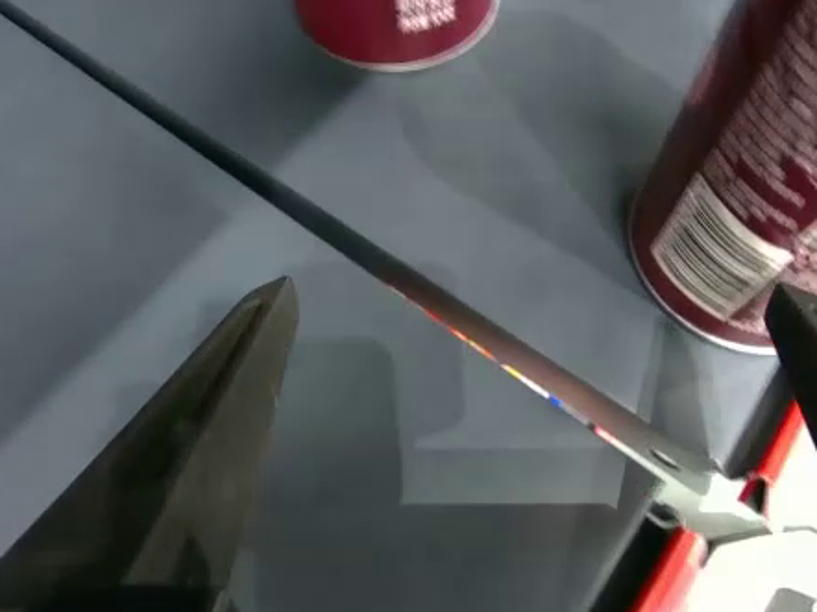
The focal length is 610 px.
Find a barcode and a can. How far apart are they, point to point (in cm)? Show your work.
Barcode: at (716, 259), depth ≈ 13.4 cm
Can: at (390, 28), depth ≈ 17.1 cm
Gap in the image plane ≈ 10.4 cm
Depth gap = 17.1 - 13.4 = 3.7 cm
Total distance = sqrt(gap in the image plane^2 + depth gap^2) = sqrt(10.4^2 + 3.7^2) = 11.0 cm
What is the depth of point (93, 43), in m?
0.19
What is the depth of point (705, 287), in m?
0.14
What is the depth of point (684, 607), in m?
0.14
